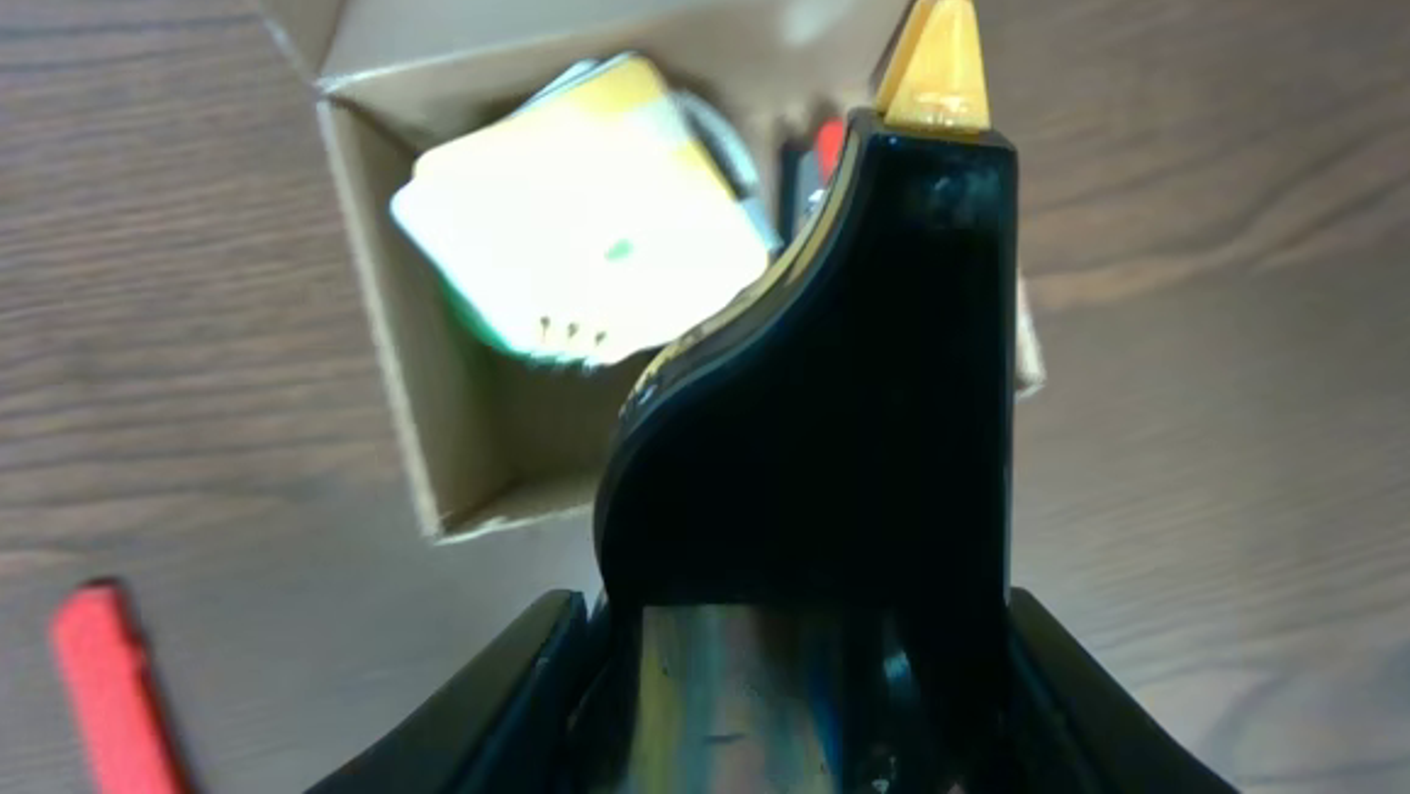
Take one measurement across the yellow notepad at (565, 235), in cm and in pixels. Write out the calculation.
True size ≈ 8.2 cm
Edges: (466, 298), (703, 149)
Size in the image = sqrt((703 - 466)^2 + (298 - 149)^2) = 280 px
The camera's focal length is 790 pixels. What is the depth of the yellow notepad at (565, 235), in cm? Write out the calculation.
Distance from the camera = focal length * true size / size in the image = 790 * 8.2 / 280 = 23.1 cm
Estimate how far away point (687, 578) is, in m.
0.075
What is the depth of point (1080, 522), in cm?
34.7
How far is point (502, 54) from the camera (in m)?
0.240
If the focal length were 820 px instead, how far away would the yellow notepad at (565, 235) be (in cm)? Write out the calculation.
Distance from the camera = focal length * true size / size in the image = 820 * 8.2 / 280 = 24.0 cm
